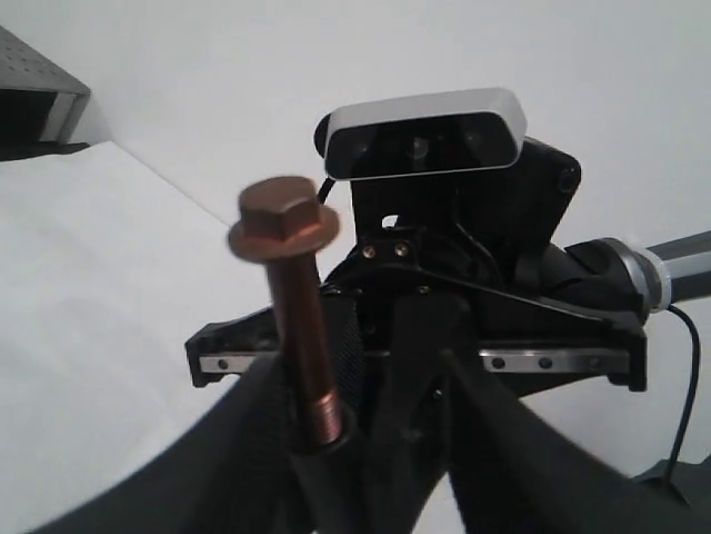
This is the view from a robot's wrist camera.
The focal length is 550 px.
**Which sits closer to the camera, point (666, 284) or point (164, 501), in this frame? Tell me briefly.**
Point (164, 501) sits closer.

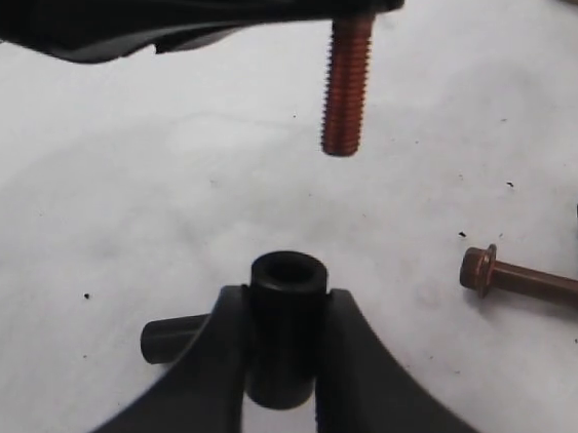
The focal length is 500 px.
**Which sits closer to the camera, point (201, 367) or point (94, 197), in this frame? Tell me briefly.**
Point (201, 367) sits closer.

